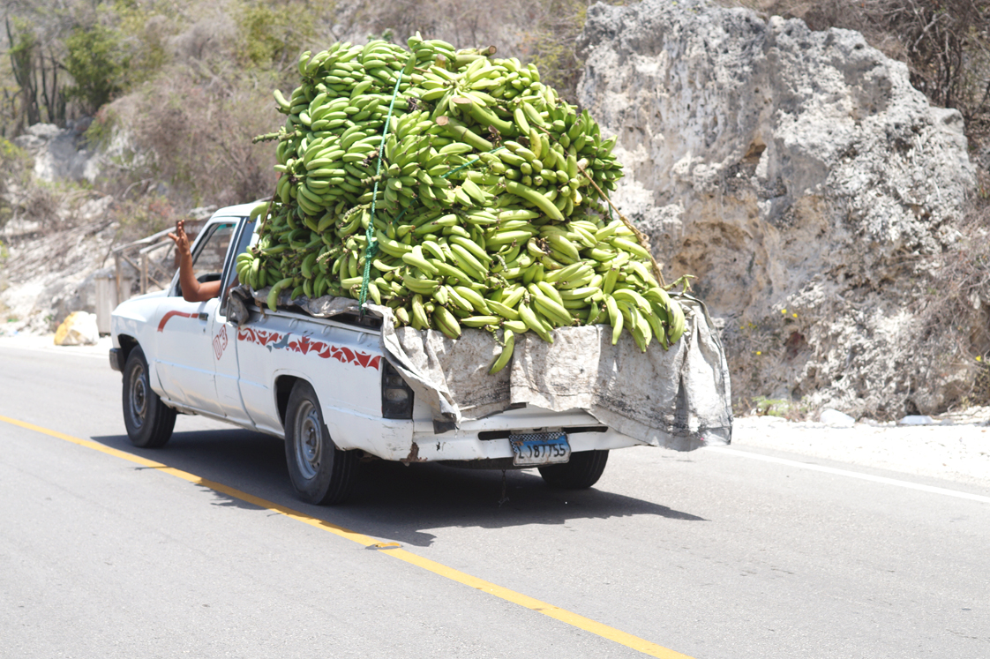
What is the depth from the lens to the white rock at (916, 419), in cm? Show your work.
Edges: (898, 421), (935, 420)
Real span parallel to the image plane ≈ 40.1 cm
Span in the image = √((935 - 898)² + (421 - 420)²) = 37 px
Focal length ≈ 970 px
Depth = focal length · real span / span in the image = 970 · 40.1 / 37 = 1051.3 cm
